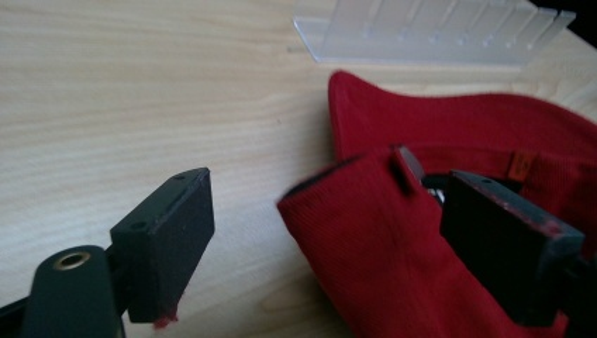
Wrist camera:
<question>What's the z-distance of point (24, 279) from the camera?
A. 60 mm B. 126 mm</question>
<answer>B. 126 mm</answer>
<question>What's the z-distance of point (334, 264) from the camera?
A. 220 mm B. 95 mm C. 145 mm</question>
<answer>C. 145 mm</answer>
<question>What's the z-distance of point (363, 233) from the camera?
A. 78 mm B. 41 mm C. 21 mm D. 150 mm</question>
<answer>D. 150 mm</answer>
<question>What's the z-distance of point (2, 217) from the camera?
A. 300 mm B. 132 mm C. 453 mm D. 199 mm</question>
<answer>B. 132 mm</answer>
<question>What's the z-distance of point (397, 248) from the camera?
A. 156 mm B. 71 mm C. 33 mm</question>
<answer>A. 156 mm</answer>
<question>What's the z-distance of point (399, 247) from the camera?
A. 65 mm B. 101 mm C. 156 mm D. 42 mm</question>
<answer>C. 156 mm</answer>
